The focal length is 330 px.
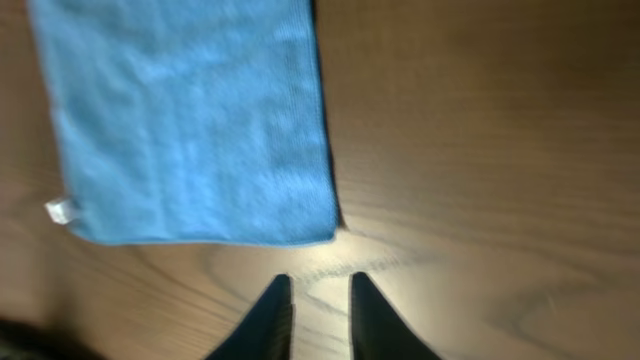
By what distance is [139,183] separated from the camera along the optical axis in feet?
0.99

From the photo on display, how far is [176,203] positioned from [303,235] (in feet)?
0.41

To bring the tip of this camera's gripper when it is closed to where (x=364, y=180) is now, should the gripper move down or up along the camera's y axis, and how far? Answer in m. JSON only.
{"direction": "up", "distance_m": 0.033}

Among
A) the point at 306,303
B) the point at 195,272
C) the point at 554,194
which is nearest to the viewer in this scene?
the point at 554,194

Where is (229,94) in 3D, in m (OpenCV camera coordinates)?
(-0.066, -0.064, 0.247)

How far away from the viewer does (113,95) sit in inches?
11.78

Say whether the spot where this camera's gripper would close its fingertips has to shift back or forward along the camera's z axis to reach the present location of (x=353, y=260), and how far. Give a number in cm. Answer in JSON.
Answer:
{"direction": "forward", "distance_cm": 13.4}

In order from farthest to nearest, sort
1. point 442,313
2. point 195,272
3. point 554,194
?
point 195,272 > point 442,313 > point 554,194

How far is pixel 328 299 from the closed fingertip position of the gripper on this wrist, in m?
0.16

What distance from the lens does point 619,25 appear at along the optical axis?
0.15 m

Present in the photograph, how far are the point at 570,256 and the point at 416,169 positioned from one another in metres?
0.10

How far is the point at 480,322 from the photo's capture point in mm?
200

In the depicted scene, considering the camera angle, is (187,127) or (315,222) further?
(187,127)

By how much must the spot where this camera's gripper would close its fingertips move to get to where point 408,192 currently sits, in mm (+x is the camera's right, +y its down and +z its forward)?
(58, -26, 112)

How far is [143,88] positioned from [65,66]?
115mm

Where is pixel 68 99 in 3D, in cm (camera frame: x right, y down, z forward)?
(-25.5, -8.1, 33.0)

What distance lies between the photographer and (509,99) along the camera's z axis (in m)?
0.18

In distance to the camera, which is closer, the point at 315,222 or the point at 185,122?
the point at 315,222

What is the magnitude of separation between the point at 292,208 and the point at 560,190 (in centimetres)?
16.4

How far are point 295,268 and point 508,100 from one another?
180mm

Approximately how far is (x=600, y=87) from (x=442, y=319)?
0.16 m

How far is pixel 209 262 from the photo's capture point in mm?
284

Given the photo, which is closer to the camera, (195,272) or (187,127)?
(187,127)

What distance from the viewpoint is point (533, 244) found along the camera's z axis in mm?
183

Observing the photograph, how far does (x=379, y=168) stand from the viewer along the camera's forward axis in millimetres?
212

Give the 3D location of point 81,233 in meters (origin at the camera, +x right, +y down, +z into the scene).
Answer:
(-0.259, 0.061, 0.353)

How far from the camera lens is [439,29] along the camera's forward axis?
0.611 ft
